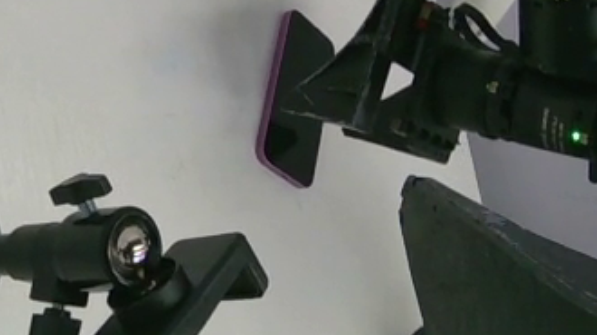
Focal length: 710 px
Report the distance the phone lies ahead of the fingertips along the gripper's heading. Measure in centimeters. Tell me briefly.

27.6 cm forward.

